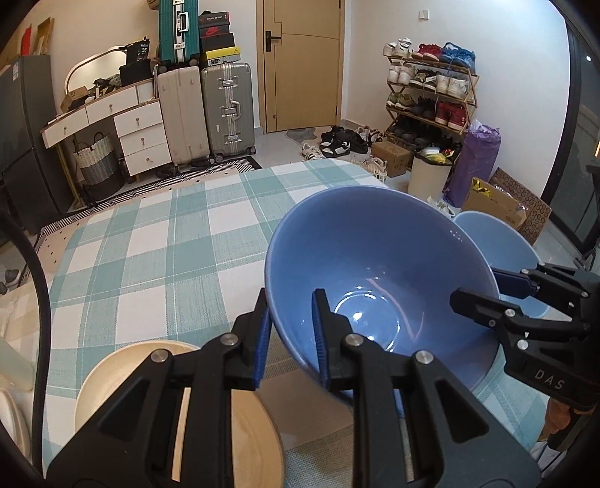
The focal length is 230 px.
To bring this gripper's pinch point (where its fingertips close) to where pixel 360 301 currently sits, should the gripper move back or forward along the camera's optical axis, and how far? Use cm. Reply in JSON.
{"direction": "forward", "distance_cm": 5.8}

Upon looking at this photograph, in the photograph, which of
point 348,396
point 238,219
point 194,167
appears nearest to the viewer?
point 348,396

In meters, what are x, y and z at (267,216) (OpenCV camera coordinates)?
(-0.055, -0.048, 0.478)

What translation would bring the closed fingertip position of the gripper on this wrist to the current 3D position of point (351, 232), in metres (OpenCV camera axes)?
(0.049, -0.040, 0.058)

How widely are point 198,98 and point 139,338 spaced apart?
2108mm

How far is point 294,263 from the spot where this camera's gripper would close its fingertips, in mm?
29

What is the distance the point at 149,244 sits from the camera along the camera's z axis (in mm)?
418

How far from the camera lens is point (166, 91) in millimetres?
1479

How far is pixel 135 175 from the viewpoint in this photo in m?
1.971

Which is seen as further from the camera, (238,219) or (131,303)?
(238,219)

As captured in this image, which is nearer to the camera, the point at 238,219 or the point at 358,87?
the point at 238,219

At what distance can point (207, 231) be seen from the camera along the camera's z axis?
446 millimetres

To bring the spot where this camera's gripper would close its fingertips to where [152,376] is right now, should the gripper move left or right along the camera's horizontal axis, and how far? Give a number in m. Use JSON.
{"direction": "left", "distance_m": 0.044}

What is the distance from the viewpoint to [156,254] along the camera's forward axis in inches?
15.60

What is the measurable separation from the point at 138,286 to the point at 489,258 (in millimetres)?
611

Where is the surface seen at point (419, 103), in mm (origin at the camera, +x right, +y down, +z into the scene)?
(1367, -1474, 1895)

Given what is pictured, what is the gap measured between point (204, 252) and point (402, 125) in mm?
2678

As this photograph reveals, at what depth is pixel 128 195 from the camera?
178.2 centimetres

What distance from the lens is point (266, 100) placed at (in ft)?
8.625

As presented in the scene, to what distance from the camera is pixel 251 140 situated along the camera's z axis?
223.5cm

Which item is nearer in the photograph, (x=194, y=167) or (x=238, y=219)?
(x=238, y=219)

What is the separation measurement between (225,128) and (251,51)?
45.61 inches

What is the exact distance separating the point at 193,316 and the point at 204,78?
2127mm

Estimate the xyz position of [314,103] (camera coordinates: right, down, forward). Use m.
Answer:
(0.301, -1.960, 2.916)

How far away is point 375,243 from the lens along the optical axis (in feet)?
0.636

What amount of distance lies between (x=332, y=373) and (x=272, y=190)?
52.1 centimetres

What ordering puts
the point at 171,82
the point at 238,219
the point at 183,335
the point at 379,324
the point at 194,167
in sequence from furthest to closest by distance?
the point at 194,167, the point at 171,82, the point at 238,219, the point at 183,335, the point at 379,324
